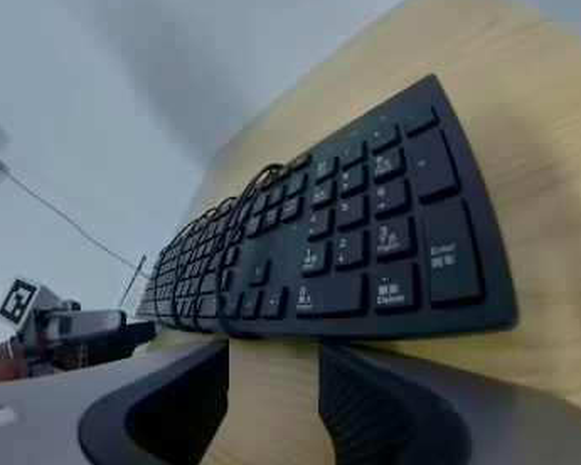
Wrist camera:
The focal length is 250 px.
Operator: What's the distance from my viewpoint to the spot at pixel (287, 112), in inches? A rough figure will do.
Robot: It's roughly 15 inches from the lens.
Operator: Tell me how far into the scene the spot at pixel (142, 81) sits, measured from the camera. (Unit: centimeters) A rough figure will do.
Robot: The spot at pixel (142, 81) sits about 46 centimeters away.
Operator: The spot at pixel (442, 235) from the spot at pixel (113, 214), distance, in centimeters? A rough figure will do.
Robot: Straight line: 110 centimeters.
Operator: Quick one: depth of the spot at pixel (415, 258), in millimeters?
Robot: I'd say 87 millimeters.
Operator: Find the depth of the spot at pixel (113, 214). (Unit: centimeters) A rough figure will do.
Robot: Looks like 88 centimeters.
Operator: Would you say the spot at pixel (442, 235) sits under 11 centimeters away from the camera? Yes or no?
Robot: yes
